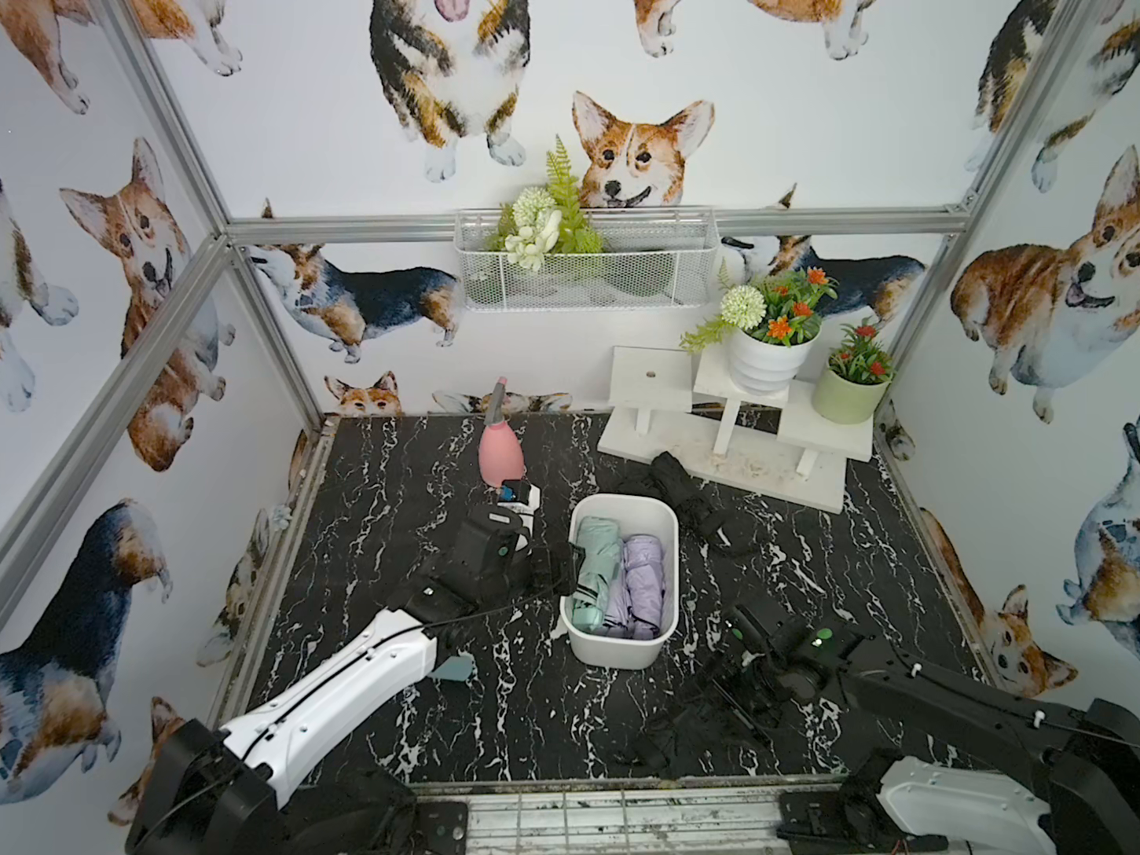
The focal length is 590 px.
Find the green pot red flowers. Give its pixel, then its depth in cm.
(850, 384), 93.7 cm
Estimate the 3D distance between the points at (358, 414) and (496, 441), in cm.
39.7
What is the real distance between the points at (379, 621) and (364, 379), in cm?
77.0
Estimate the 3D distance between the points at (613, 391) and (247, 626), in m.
0.751
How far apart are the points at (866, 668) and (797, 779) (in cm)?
34.1
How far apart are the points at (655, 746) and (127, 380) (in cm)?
80.6
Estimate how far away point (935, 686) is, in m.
0.526
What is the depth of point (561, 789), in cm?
80.3
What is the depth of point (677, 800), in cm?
78.6
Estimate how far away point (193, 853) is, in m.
0.418
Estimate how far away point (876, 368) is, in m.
0.922
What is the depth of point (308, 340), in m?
1.124
